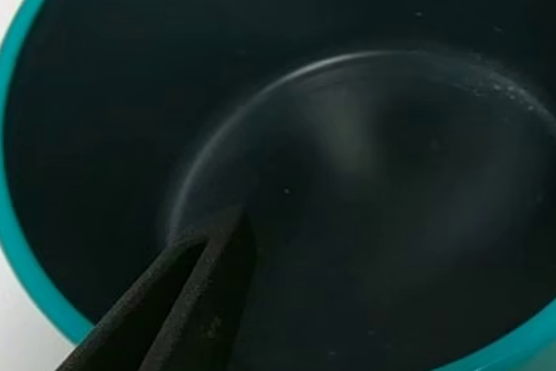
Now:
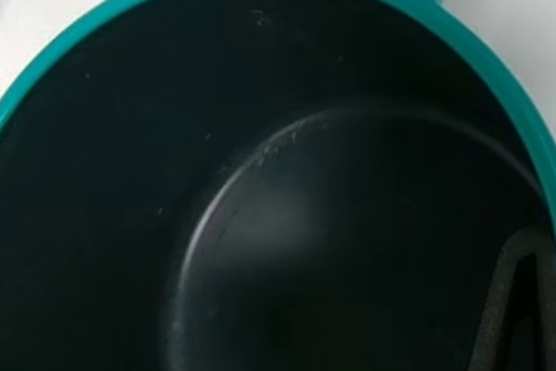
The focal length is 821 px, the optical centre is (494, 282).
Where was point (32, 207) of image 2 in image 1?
on the gripper
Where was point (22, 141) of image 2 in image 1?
on the gripper
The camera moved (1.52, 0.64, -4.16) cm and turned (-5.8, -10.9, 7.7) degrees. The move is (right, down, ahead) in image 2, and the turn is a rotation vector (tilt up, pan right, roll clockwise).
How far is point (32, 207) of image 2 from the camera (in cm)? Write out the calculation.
In image 1: it moves with the camera, so can't triangulate
Depth ≈ 10.9 cm
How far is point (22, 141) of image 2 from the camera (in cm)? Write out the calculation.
In image 1: it moves with the camera, so can't triangulate
Depth ≈ 10.5 cm
